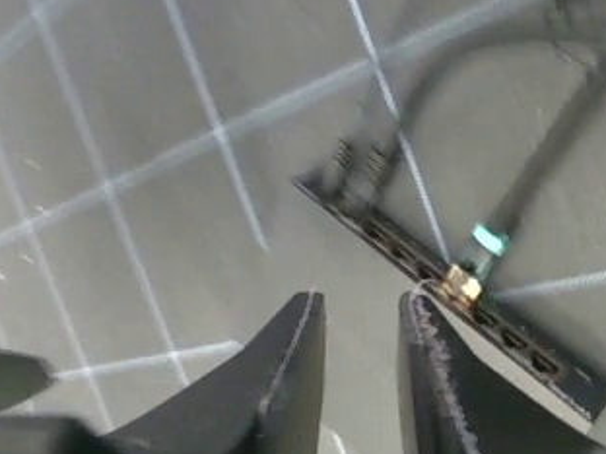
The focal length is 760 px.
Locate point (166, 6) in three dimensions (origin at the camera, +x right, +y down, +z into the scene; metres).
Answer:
(-0.067, -0.110, 0.383)

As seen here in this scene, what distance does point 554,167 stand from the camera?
0.901 ft

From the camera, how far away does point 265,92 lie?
0.36m

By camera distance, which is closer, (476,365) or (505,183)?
(476,365)

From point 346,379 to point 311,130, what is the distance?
12.5 cm

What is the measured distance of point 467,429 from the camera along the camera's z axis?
0.08 m

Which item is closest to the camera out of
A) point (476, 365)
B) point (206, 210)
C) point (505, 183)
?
point (476, 365)

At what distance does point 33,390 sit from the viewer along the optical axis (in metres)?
0.32

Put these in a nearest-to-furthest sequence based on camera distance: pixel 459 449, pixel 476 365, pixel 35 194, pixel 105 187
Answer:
pixel 459 449, pixel 476 365, pixel 105 187, pixel 35 194

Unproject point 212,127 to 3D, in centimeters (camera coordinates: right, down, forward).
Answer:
(-4.5, -5.0, 38.7)

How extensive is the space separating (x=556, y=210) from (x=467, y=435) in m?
0.22

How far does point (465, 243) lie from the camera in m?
0.31

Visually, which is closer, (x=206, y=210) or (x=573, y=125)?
(x=573, y=125)

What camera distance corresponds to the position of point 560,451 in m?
0.07

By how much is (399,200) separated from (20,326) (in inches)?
14.57

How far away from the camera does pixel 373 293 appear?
35.1cm

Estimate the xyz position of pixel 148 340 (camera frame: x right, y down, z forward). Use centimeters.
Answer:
(-9.5, 7.0, 48.3)

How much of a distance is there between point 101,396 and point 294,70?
0.30m

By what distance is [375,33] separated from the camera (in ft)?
1.01

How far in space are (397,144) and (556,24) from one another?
85 millimetres

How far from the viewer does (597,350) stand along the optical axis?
0.28 m

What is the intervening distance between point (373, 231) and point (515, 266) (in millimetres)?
67
